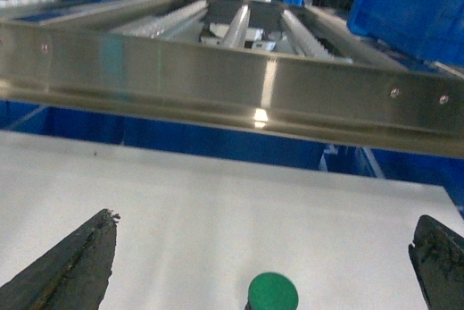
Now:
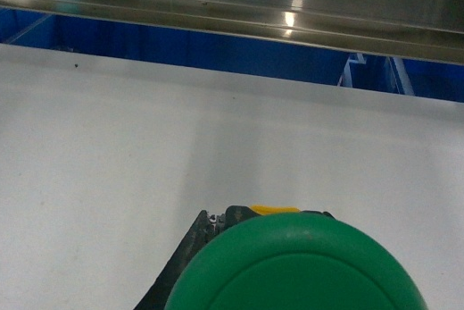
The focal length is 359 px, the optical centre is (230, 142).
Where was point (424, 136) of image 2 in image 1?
[401, 213]
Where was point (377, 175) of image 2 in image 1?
[368, 248]
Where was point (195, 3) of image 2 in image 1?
[210, 104]
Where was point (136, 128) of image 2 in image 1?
[154, 209]
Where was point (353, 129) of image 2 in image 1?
[342, 208]
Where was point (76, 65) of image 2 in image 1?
[95, 153]
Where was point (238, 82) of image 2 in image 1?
[240, 169]
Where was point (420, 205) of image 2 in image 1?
[407, 273]
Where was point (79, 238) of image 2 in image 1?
out of view
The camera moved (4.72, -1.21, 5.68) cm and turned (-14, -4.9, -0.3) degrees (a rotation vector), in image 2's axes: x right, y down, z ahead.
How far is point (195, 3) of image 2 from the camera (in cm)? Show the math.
Same point in image 1: (210, 104)
Lens distortion: small
With the camera's turn undone = (210, 104) rotated by (14, 4.9, 0.3) degrees = (241, 11)
Shift in x = 241 - 195 = 46 px
Pixels from centre = 241 - 230 = 11 px
Depth = (focal length * move right - pixels from centre * move ahead) / shift = (359 * 4.72 - 11 * 5.68) / 46 = (1694.48 - 62.48) / 46 = 1632 / 46 = 35.5 cm
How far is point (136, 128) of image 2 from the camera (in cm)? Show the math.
Same point in image 1: (154, 209)
Lens distortion: small
With the camera's turn undone = (154, 209) rotated by (14, 4.9, 0.3) degrees = (187, 120)
Shift in x = 187 - 136 = 51 px
Pixels from centre = 187 - 230 = -43 px
Depth = (focal length * move right - pixels from centre * move ahead) / shift = (359 * 4.72 - (-43) * 5.68) / 51 = (1694.48 - (-244.24)) / 51 = 1938.72 / 51 = 38.0 cm
